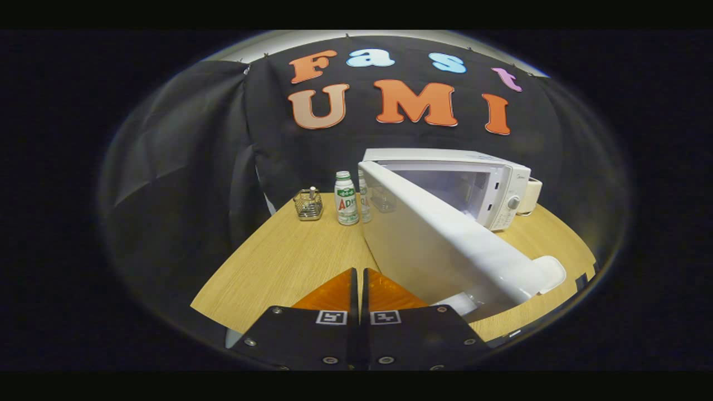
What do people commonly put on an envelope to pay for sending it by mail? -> A postage stamp
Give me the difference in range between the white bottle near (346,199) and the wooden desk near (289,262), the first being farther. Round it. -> approx. 10 centimeters
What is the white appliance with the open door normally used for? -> It is a microwave, normally used for heating food.
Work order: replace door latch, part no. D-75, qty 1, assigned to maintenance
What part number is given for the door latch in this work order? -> The part number is D-75.
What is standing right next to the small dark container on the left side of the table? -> A white bottle with green and red markings is standing next to it.
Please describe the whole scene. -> A wooden table holds a white microwave with its door open, a bottle and a small dark container. Behind it hangs a black cloth with colorful letters on it. The two jaws of a gripper with orange tips reach in from the bottom of the view.
